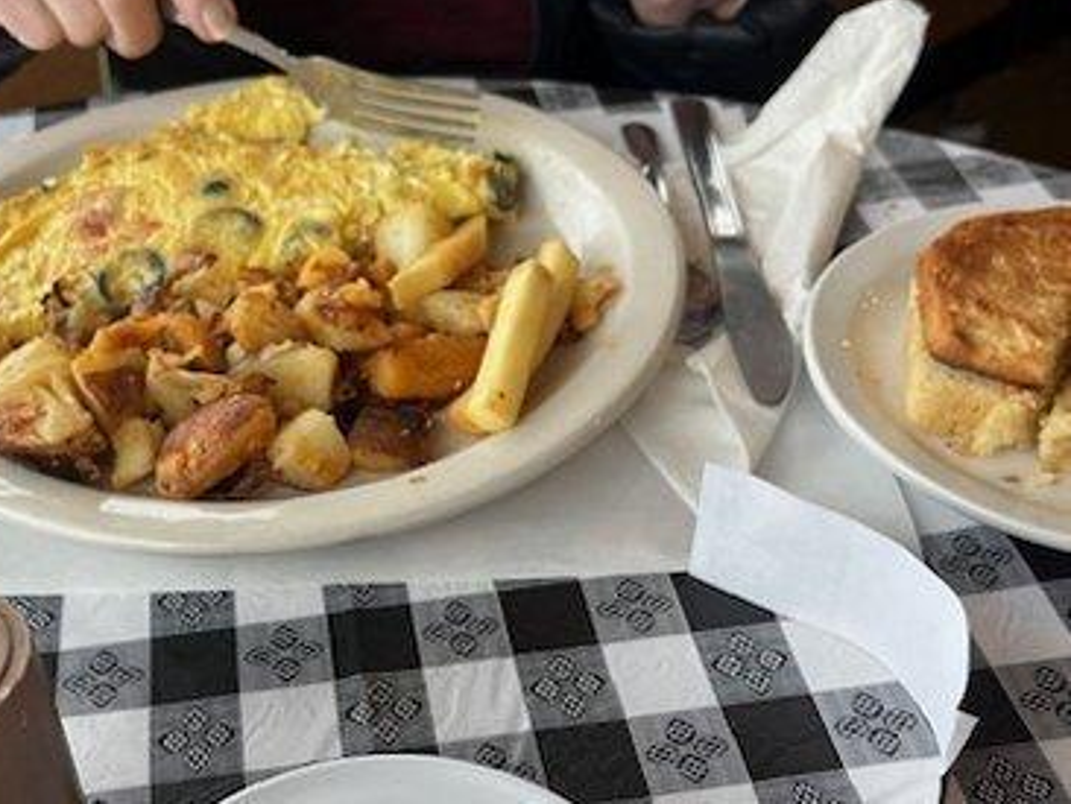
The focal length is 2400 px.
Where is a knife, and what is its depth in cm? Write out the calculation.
Location: (735, 264)
Endpoints: (686, 100), (779, 402)
Apparent size = √((779 − 686)² + (402 − 100)²) = 316 px
Actual size ≈ 11.5 cm
Distance = focal length × actual size ÷ apparent size = 2400 × 11.5 ÷ 316 = 87.3 cm
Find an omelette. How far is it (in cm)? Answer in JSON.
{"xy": [182, 211], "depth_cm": 93.5}
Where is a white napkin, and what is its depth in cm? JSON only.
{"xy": [776, 226], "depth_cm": 92.4}
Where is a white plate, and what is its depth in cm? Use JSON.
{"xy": [314, 518], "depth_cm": 77.6}
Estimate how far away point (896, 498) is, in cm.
80.6
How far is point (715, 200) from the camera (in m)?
0.939
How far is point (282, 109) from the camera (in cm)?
99.7
